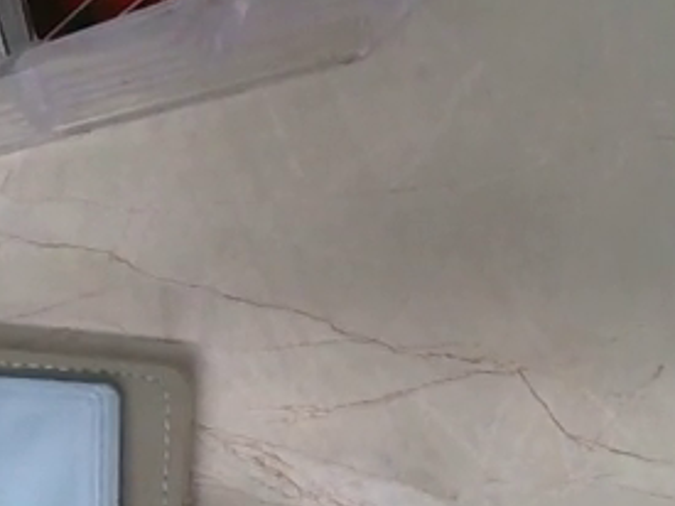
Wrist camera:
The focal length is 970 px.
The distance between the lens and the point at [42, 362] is eighteen centimetres.
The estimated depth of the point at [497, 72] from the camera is seventeen centimetres.
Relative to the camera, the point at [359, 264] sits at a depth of eighteen centimetres.
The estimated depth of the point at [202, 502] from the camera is eighteen centimetres.
